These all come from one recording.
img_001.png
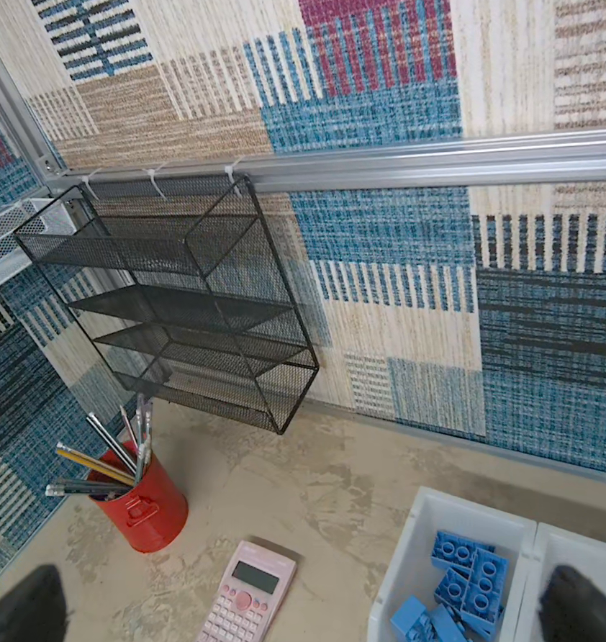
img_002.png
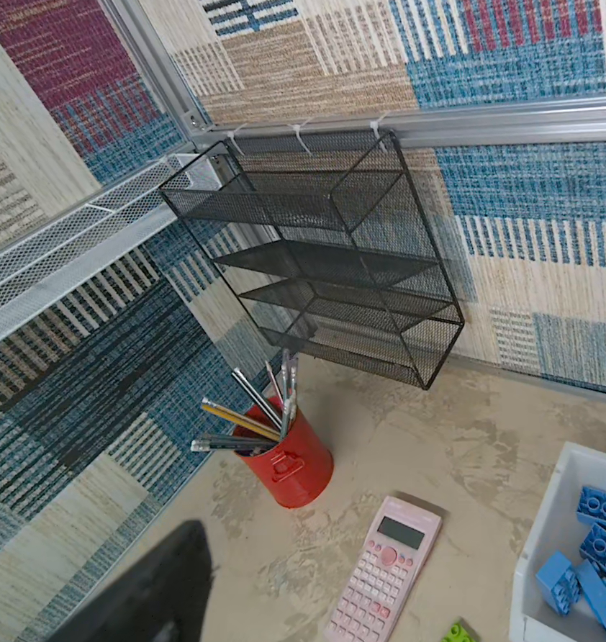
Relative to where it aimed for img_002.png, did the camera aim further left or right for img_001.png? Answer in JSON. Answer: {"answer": "right"}
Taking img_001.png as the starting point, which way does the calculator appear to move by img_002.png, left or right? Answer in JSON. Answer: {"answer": "right"}
